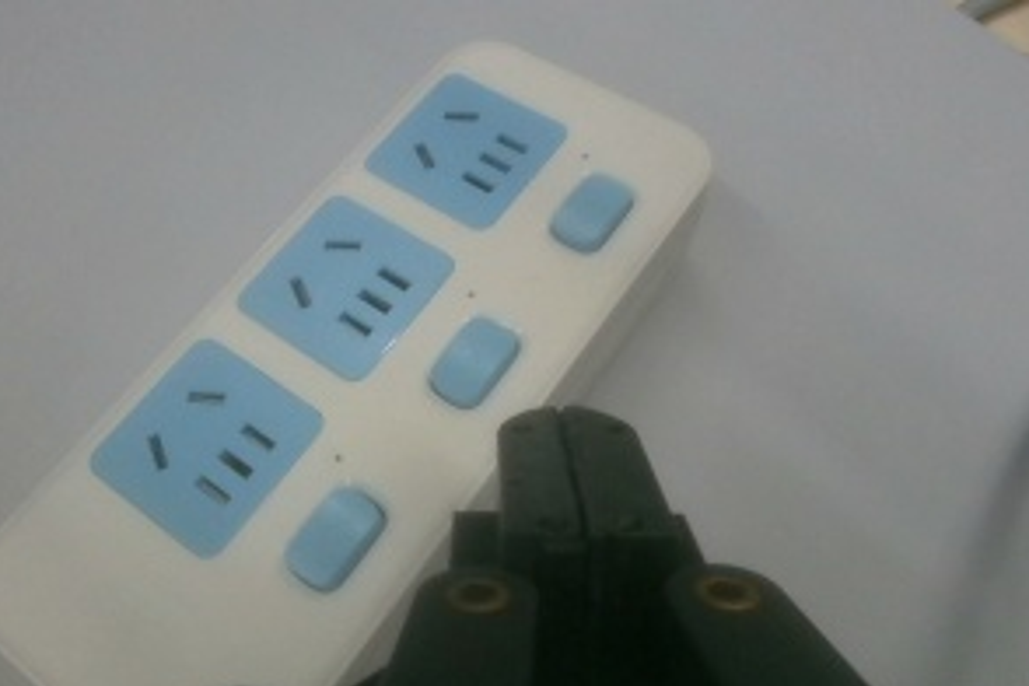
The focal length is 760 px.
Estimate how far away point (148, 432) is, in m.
0.144
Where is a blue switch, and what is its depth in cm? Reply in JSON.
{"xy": [330, 544], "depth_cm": 13.1}
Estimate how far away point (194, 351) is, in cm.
15.0
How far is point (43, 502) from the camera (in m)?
0.141
